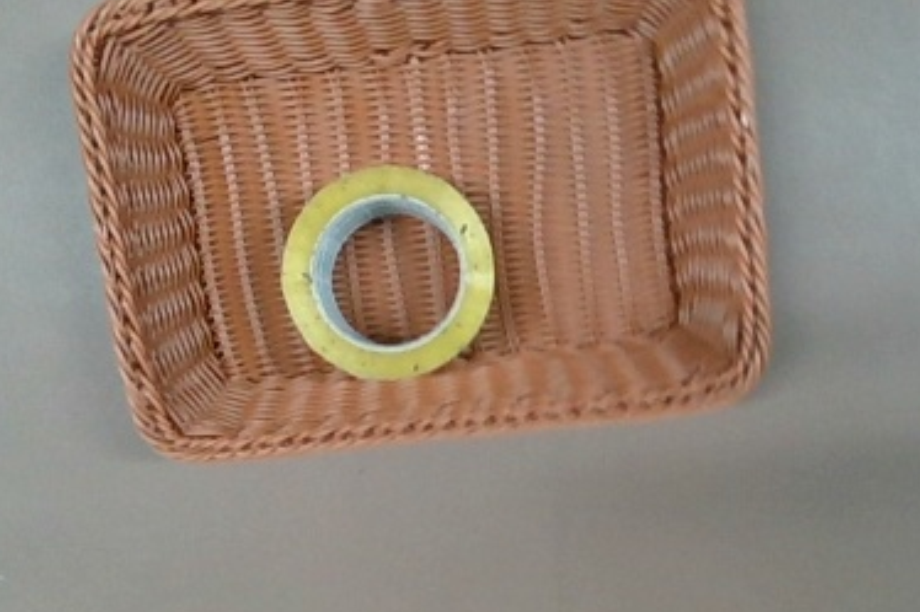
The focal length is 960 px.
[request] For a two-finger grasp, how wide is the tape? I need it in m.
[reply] 0.111 m.
